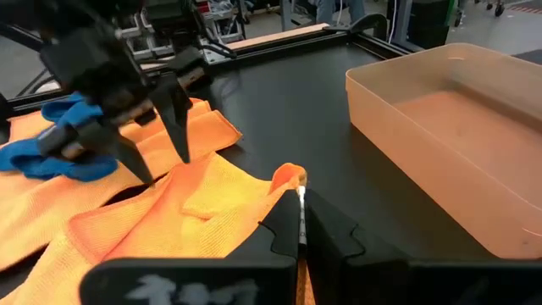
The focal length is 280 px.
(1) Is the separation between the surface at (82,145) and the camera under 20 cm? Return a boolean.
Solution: False
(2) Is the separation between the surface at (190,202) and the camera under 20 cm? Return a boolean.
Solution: False
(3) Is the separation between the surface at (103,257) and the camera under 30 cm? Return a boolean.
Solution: True
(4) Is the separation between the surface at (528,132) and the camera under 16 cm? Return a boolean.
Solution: False
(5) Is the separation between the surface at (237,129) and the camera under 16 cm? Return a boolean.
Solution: False
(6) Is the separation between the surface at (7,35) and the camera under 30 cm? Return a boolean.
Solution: False
